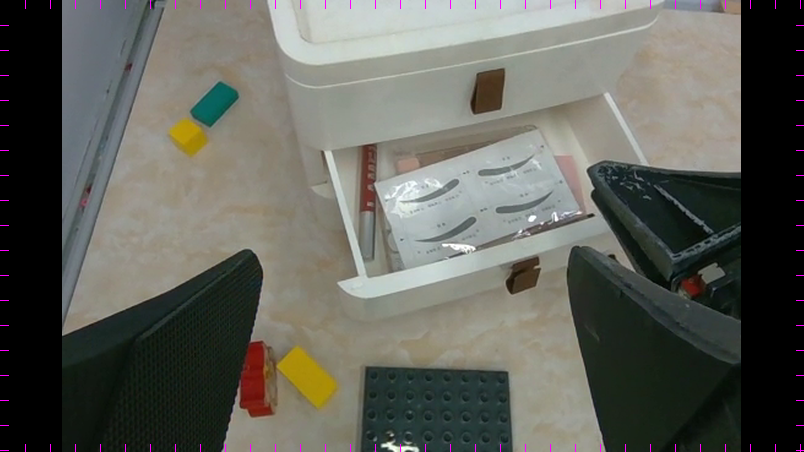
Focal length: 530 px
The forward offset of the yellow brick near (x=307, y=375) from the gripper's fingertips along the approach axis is 3.4 in.
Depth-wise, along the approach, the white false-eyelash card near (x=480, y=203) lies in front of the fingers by 7.6 in.
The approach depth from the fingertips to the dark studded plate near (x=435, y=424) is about 2.2 in.
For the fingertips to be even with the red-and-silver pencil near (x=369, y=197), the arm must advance 7.8 in.
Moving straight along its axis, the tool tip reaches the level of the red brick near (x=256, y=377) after 2.7 in.
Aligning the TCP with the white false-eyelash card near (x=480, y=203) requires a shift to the right.
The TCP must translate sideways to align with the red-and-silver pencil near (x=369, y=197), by 1.5 in to the left.
